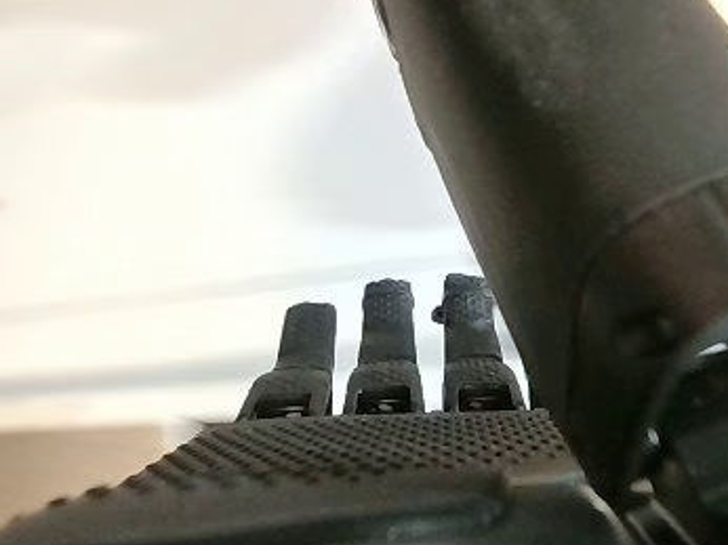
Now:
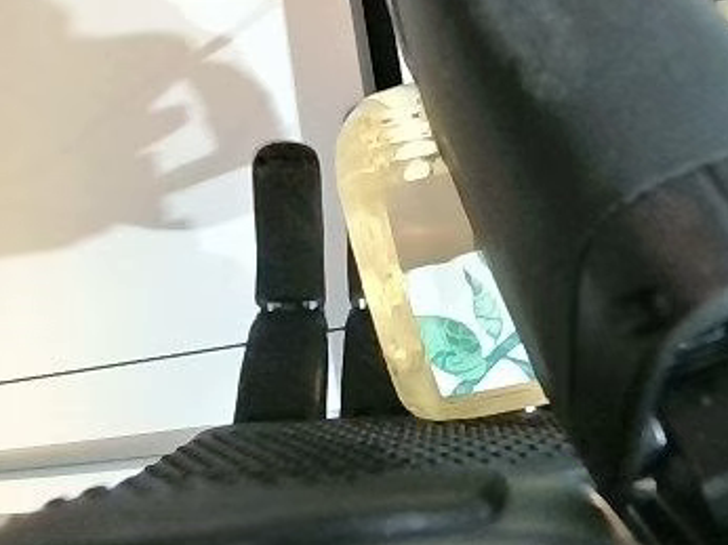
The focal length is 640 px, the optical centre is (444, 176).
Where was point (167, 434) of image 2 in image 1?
hidden
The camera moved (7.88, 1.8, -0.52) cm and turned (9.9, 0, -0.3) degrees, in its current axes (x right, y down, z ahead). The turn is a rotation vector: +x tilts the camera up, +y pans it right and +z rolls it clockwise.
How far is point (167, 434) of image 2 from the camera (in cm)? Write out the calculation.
Match in image 1: hidden, so can't triangulate
Depth by eye ≈ 34.8 cm
